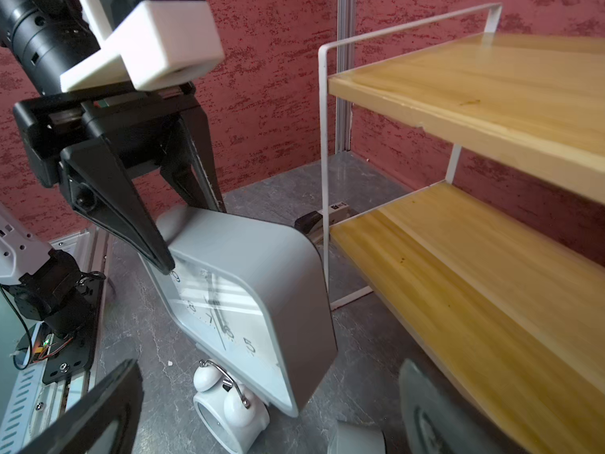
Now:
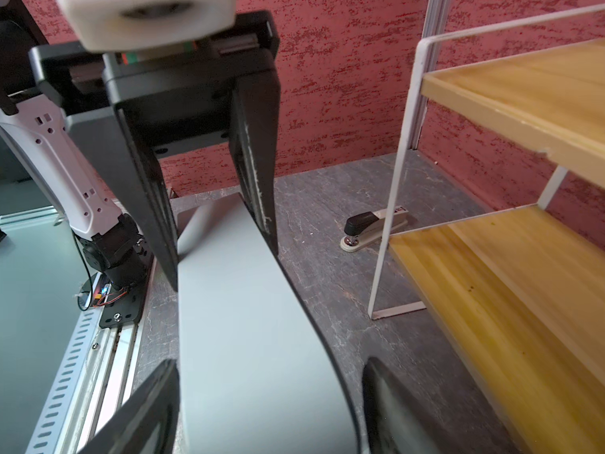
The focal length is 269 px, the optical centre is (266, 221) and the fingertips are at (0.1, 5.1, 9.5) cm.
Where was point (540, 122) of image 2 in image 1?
[415, 103]
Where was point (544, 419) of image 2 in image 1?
[470, 357]
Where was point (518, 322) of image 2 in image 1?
[442, 281]
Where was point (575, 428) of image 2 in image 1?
[494, 358]
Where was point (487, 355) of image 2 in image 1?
[421, 314]
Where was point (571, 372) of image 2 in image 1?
[486, 313]
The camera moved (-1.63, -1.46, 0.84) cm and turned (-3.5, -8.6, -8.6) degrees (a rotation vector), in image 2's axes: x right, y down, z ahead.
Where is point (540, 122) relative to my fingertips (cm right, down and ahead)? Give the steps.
Same point in image 1: (415, 103)
Lens distortion: small, but non-square pixels can throw off triangulation
Depth ≈ 14.2 cm
Right of the camera ≈ 14.5 cm
Down from the camera ≈ -4.9 cm
Offset = (right, down, depth) - fingertips = (14.5, -4.9, 14.2) - (0.1, 5.1, 9.5) = (14.4, -10.0, 4.7) cm
Would the fingertips close on that exact spot? no
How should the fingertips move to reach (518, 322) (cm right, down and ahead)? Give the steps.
Same point in image 1: (442, 281)
Lens distortion: small
Corrected for the turn = (442, 281) rotated by (3.5, 8.6, 8.6) degrees = (491, 301)
Shift in x = 491 - 518 = -27 px
Pixels from centre = 491 - 266 = 225 px
Depth = (focal length × move right - pixels from centre × move ahead) / shift = (269 × (-1.63) - 225 × 0.84) / (-27) = (-438.47 - 189) / (-27) = -627.47 / (-27) = 23.2 cm
Right of the camera ≈ 21.8 cm
Down from the camera ≈ 8.1 cm
Offset = (right, down, depth) - fingertips = (21.8, 8.1, 23.2) - (0.1, 5.1, 9.5) = (21.7, 3.0, 13.7) cm
Would the fingertips close on that exact spot? no
